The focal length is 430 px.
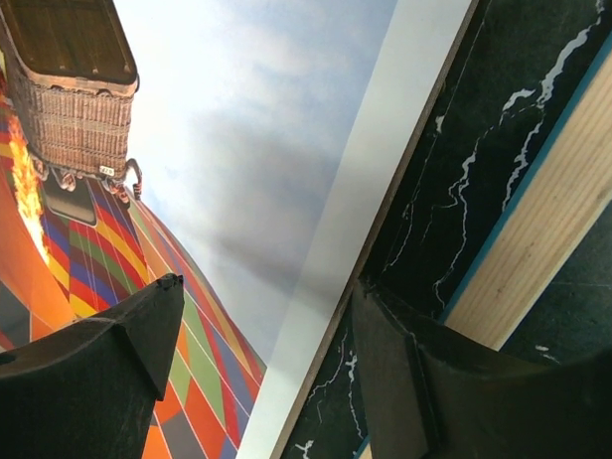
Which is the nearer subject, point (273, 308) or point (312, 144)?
point (312, 144)

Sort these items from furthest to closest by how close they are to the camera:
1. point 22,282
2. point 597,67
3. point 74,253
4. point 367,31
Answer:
1. point 22,282
2. point 74,253
3. point 367,31
4. point 597,67

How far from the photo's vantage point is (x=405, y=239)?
0.142 m

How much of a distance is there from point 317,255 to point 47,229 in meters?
0.169

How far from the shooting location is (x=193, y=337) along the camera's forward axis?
0.206 meters

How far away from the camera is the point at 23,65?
0.627ft

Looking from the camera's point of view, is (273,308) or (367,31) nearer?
(367,31)

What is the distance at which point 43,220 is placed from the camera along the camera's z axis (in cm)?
23.3

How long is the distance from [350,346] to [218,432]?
0.107m

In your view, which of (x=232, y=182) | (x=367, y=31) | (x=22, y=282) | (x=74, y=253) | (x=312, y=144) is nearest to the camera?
(x=367, y=31)

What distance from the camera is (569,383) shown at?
4.3 cm

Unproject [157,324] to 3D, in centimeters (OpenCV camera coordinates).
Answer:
(-4.1, 2.6, 11.6)

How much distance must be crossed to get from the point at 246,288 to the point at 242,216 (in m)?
0.033

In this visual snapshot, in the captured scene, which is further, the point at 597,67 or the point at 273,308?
the point at 273,308

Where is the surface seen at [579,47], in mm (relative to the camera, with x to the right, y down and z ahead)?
(64, -43, 103)

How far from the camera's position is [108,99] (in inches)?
6.87

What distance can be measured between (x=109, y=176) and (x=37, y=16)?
0.072 meters

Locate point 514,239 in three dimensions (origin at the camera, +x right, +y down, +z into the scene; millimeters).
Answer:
(52, 3, 111)

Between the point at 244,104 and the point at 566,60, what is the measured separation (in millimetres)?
92

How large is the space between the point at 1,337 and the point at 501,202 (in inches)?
14.56

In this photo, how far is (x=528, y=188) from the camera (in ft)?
0.346

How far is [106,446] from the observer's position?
8.3 centimetres

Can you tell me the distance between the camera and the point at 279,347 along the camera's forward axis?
0.596ft
